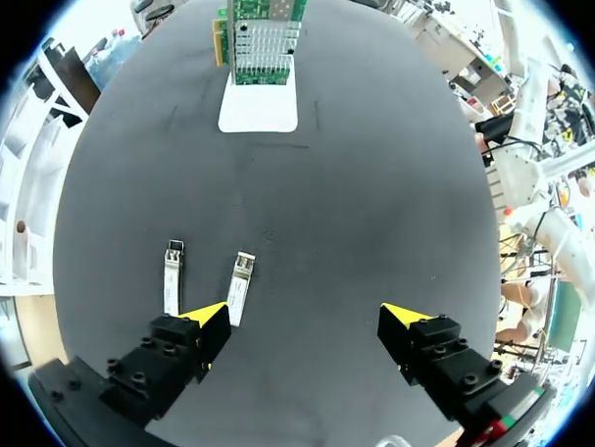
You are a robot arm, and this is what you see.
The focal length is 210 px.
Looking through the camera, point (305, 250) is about 17.3 cm away.
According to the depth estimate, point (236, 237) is 16.6 cm from the camera.
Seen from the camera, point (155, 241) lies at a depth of 15.3 cm.
